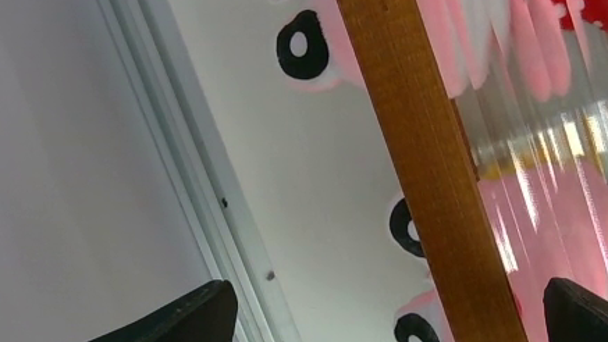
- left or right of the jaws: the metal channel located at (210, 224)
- left
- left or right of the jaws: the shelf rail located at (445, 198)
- right
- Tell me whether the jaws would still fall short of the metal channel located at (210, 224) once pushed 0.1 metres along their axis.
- yes
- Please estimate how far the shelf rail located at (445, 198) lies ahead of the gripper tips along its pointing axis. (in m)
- 0.019 metres
